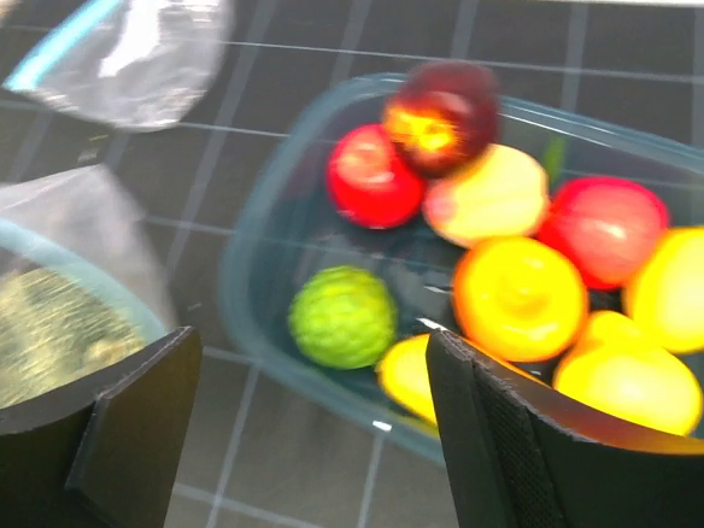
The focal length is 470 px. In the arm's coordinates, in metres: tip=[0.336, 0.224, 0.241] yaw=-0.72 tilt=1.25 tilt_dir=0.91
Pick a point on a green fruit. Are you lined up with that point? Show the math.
Green fruit: pixel (344, 311)
Going straight down, the gripper lands at: (358, 405)
Error right in the image ~ -0.009 m
Error up in the image ~ 0.062 m
Image right, in the arm's axes = (cos(yaw), sin(yaw)) = (cos(-0.72), sin(-0.72)) = (0.752, -0.659)
Image up, in the arm's axes = (-sin(yaw), cos(yaw)) = (0.659, 0.752)
Move = error right * image right + error up * image up = -0.009 * (0.752, -0.659) + 0.062 * (0.659, 0.752) = (0.034, 0.053) m
Target = tip + move = (0.336, 0.224) + (0.034, 0.053) = (0.370, 0.277) m
Length of the move = sqrt(0.034**2 + 0.053**2) = 0.063 m
Lined up (within 0.02 m)? 0.063 >= 0.02, so no
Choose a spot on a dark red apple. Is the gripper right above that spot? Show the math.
Dark red apple: pixel (440, 119)
Going straight down, the gripper lands at: (358, 405)
Error right in the image ~ 0.060 m
Error up in the image ~ 0.160 m
Image right, in the arm's axes = (cos(yaw), sin(yaw)) = (cos(-0.72), sin(-0.72)) = (0.752, -0.659)
Image up, in the arm's axes = (-sin(yaw), cos(yaw)) = (0.659, 0.752)
Move = error right * image right + error up * image up = 0.060 * (0.752, -0.659) + 0.160 * (0.659, 0.752) = (0.151, 0.081) m
Target = tip + move = (0.336, 0.224) + (0.151, 0.081) = (0.487, 0.305) m
Length of the move = sqrt(0.151**2 + 0.081**2) = 0.171 m
Lined up (within 0.02 m)? 0.171 >= 0.02, so no
